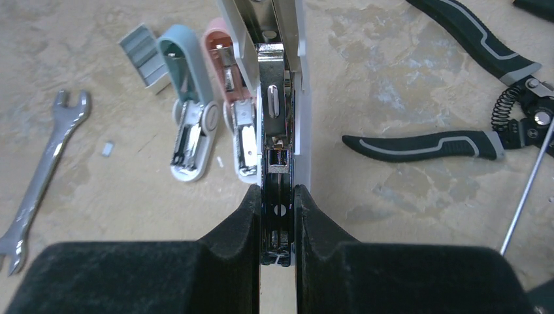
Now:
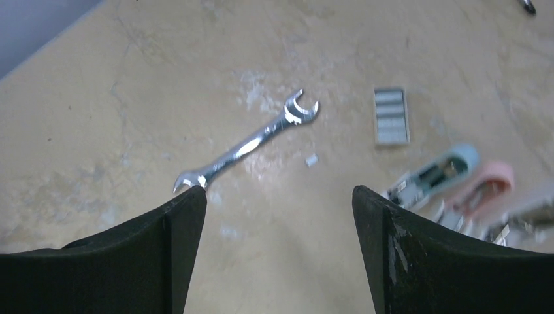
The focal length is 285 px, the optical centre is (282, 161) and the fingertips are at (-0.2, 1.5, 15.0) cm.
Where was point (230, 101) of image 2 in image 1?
[8, 146]
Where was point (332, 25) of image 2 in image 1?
[63, 14]
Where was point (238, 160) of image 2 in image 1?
[41, 197]
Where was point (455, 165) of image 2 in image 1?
[176, 54]
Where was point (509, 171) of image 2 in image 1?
[219, 22]
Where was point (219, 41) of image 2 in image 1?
out of view
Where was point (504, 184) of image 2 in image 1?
[227, 38]
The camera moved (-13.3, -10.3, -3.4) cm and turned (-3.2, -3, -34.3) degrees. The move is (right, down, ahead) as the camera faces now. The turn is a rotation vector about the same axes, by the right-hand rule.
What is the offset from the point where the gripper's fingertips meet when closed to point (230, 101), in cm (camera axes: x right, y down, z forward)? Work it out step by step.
In image 1: (8, 146)
Lens distortion: small
With the camera's turn undone = (8, 146) rotated by (3.2, 3, 34.3) degrees = (88, -12)
Shift in x = 88 − 230 = -142 px
Pixels from centre = 88 − 282 = -194 px
Depth = (focal length × move right − pixels from centre × move ahead) / shift = (285 × (-13.3) − (-194) × (-3.4)) / (-142) = (-3790.5 − 659.6) / (-142) = -4450.1 / (-142) = 31.3 cm
Right of the camera = (x − centre x) × depth / focal length = (230 − 282) × 31.3 / 285 = -5.7 cm
Down from the camera = (y − centre y) × depth / focal length = (101 − 161) × 31.3 / 285 = -6.6 cm
Offset = (right, down, depth) − fingertips = (-5.7, -6.6, 31.3) − (-0.2, 1.5, 15.0) = (-5.5, -8.1, 16.3) cm
Between the fingers? no
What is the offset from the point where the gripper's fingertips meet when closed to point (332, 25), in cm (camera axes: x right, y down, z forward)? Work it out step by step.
In image 1: (63, 14)
Lens distortion: small
With the camera's turn undone = (63, 14) rotated by (3.2, 3, 34.3) degrees = (202, -98)
Shift in x = 202 − 332 = -130 px
Pixels from centre = 202 − 282 = -80 px
Depth = (focal length × move right − pixels from centre × move ahead) / shift = (285 × (-13.3) − (-80) × (-3.4)) / (-130) = (-3790.5 − 272) / (-130) = -4062.5 / (-130) = 31.2 cm
Right of the camera ≈ 5.6 cm
Down from the camera ≈ -15.1 cm
Offset = (right, down, depth) − fingertips = (5.6, -15.1, 31.2) − (-0.2, 1.5, 15.0) = (5.8, -16.6, 16.2) cm
Between the fingers? no
